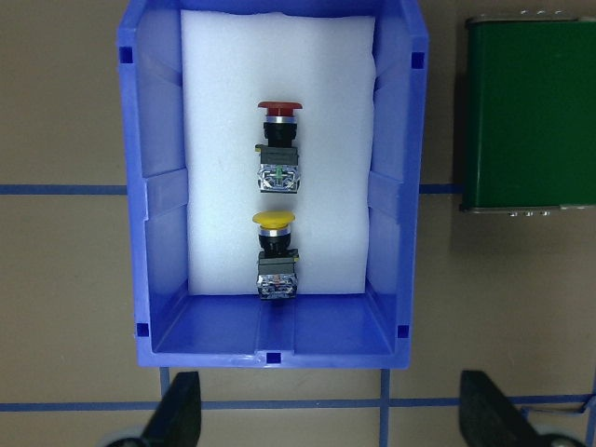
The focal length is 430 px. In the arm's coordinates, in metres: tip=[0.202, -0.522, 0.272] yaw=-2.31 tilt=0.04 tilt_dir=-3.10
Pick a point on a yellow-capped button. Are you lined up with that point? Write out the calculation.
Yellow-capped button: pixel (270, 219)
Where the gripper would land: (307, 247)
Offset right in the image ≈ -0.034 m
Offset up in the image ≈ 0.031 m
Image right, in the arm's axes = (cos(yaw), sin(yaw)) = (cos(-2.31), sin(-2.31)) = (-0.674, -0.739)
Image up, in the arm's axes = (-sin(yaw), cos(yaw)) = (0.739, -0.674)
Move = offset right × image right + offset up × image up = -0.034 × (-0.674, -0.739) + 0.031 × (0.739, -0.674) = (0.046, 0.004) m
New position = tip + move = (0.202, -0.522) + (0.046, 0.004) = (0.248, -0.518) m
Distance to move = √(0.046² + 0.004²) = 0.046 m
Lined up (within 0.02 m)? 0.046 ≥ 0.02, so no
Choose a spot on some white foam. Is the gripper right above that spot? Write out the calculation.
White foam: pixel (245, 60)
Where the gripper would land: (307, 247)
Offset right in the image ≈ -0.052 m
Offset up in the image ≈ 0.170 m
Image right, in the arm's axes = (cos(yaw), sin(yaw)) = (cos(-2.31), sin(-2.31)) = (-0.674, -0.739)
Image up, in the arm's axes = (-sin(yaw), cos(yaw)) = (0.739, -0.674)
Move = offset right × image right + offset up × image up = -0.052 × (-0.674, -0.739) + 0.170 × (0.739, -0.674) = (0.161, -0.076) m
New position = tip + move = (0.202, -0.522) + (0.161, -0.076) = (0.363, -0.598) m
Distance to move = √(0.161² + (-0.076)²) = 0.178 m
Lined up (within 0.02 m)? 0.178 ≥ 0.02, so no
